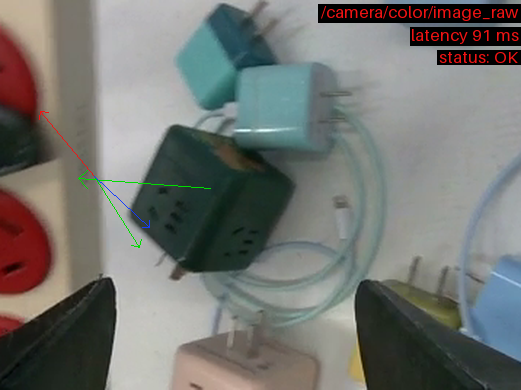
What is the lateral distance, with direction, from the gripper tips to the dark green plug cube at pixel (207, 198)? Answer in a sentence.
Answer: My estimate is 1.4 cm left.
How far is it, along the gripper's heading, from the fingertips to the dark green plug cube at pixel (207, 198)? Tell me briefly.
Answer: 9.9 cm more.
